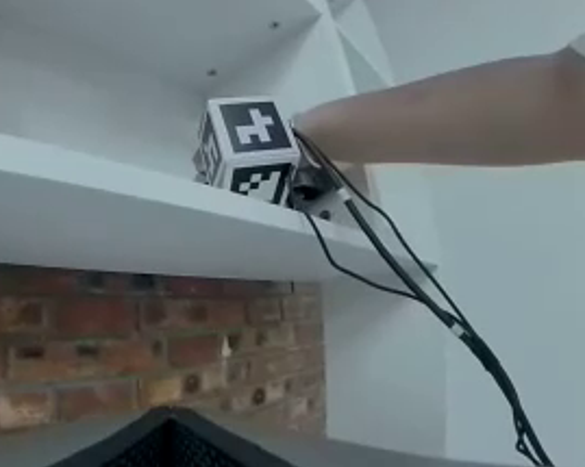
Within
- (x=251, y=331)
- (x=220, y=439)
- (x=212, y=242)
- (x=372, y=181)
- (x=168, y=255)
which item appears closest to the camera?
(x=220, y=439)

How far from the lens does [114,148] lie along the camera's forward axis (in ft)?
1.25

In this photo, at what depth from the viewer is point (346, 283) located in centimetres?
70.9

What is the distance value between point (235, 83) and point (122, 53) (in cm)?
18.8

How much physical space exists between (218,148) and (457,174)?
52.3 cm

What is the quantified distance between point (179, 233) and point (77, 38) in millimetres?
372

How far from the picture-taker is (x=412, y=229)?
25.51 inches

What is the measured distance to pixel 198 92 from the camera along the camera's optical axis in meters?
0.54

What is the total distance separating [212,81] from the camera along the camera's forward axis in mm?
518

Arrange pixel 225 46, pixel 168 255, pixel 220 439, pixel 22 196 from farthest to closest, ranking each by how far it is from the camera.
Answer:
pixel 225 46 → pixel 168 255 → pixel 22 196 → pixel 220 439

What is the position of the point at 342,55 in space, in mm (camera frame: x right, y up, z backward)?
(78, 239, -436)

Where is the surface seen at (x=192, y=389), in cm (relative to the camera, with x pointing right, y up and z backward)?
(-15.5, -26.7, -50.3)

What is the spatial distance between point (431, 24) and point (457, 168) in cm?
60.6

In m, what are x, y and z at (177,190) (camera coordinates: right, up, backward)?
(-0.054, 0.022, -0.151)

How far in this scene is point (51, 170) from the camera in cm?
10.0

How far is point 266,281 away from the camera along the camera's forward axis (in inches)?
28.38

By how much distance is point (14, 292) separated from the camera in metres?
0.29

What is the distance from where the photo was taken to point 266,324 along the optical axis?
0.70 meters

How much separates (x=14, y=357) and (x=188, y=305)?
290 millimetres

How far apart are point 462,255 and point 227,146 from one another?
20.31 inches

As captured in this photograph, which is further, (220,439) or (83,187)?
(83,187)

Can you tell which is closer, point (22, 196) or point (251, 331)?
point (22, 196)

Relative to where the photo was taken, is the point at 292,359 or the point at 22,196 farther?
the point at 292,359
